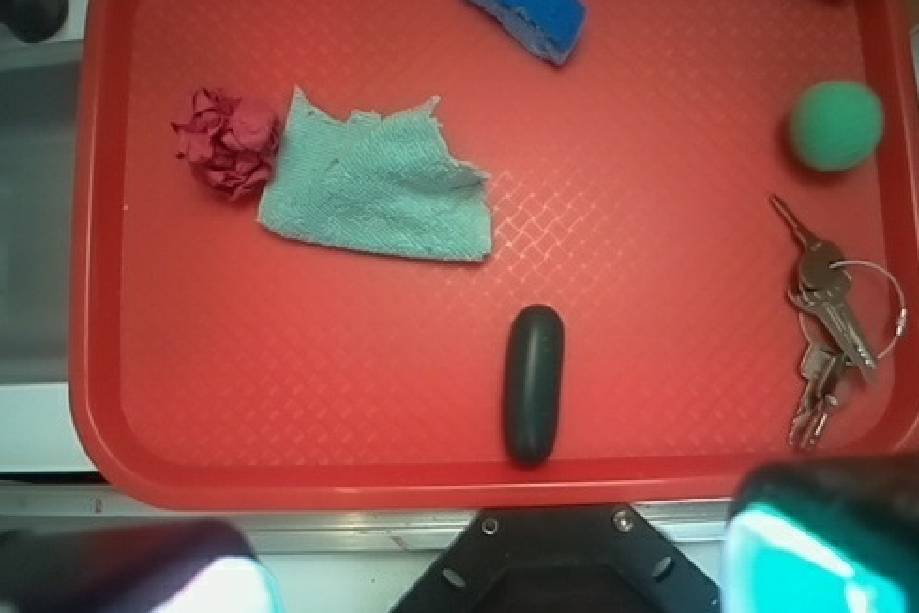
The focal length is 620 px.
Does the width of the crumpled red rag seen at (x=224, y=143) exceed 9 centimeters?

No.

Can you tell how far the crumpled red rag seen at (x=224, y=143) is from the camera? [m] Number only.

0.298

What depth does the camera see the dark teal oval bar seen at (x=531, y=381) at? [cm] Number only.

28.7

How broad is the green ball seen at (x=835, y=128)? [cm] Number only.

4.5

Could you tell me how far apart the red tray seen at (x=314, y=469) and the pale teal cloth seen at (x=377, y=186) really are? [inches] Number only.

5.6

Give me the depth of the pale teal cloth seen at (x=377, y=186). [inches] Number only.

12.0

